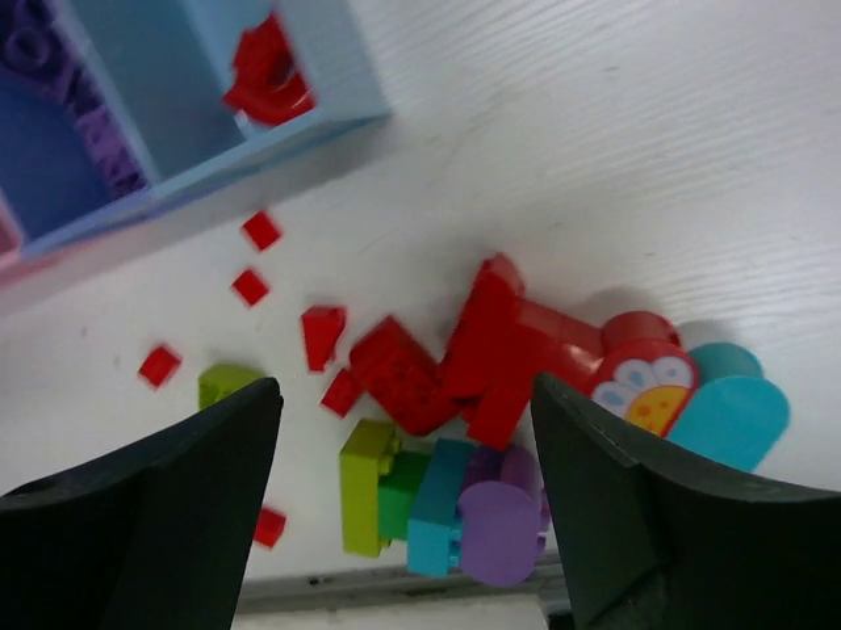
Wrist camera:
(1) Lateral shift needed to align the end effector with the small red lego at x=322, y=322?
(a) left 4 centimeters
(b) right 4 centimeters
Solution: (a) left 4 centimeters
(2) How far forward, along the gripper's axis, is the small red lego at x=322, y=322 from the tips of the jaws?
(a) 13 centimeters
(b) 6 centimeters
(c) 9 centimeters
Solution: (c) 9 centimeters
